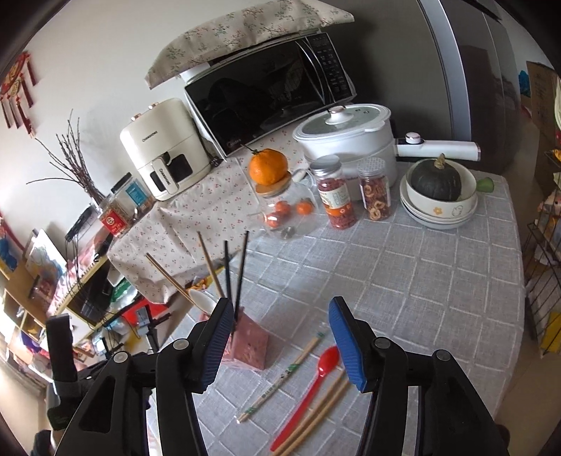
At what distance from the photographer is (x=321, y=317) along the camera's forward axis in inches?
12.75

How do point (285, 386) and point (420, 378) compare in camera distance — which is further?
point (285, 386)

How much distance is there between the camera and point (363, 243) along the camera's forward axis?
0.39 m

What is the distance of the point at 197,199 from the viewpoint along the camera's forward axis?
641mm

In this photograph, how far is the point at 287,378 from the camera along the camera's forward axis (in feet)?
0.88

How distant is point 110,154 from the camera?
682mm

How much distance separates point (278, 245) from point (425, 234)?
31.4 centimetres

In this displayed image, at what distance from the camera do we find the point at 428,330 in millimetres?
230

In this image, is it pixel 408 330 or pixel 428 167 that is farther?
pixel 428 167

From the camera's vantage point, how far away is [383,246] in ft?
1.21

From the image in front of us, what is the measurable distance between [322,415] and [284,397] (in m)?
0.07

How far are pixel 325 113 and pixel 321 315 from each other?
49.3 centimetres

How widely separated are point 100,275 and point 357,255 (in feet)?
3.53

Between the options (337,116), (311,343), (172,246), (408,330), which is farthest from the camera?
(172,246)

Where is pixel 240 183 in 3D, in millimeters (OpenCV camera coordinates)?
(-125, -139, 661)

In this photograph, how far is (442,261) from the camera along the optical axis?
28.9cm

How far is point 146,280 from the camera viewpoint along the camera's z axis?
69.8 centimetres

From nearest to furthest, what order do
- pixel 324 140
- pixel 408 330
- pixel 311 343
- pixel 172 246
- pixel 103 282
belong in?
pixel 408 330 < pixel 311 343 < pixel 324 140 < pixel 172 246 < pixel 103 282

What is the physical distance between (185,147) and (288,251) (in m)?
0.44

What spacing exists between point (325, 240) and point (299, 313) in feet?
0.54

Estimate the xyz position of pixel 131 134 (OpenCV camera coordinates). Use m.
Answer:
(-0.437, -0.287, 0.489)

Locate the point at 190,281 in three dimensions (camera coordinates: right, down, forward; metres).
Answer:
(-0.337, 0.195, 0.747)

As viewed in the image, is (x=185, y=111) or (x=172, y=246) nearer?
(x=185, y=111)
